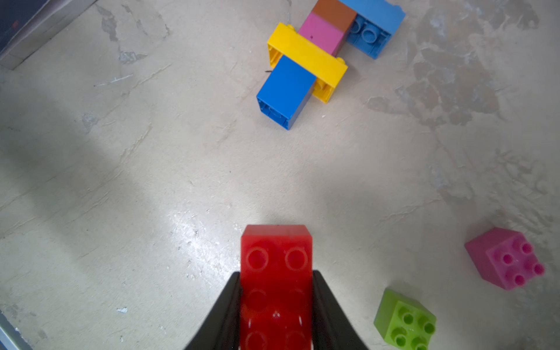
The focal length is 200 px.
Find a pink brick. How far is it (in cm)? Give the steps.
Pixel: (318, 31)
Edges: (304, 21), (341, 46)
Size in the image = √((341 − 304)² + (46 − 21)²) = 45 px
Physical size ≈ 3.4 cm
Depth = focal length × physical size ÷ size in the image = 200 × 3.4 ÷ 45 = 15.1 cm
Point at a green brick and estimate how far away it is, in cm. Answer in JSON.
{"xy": [405, 322], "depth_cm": 15.2}
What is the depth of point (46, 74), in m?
0.195
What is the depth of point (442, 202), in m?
0.176
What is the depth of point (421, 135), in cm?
18.0
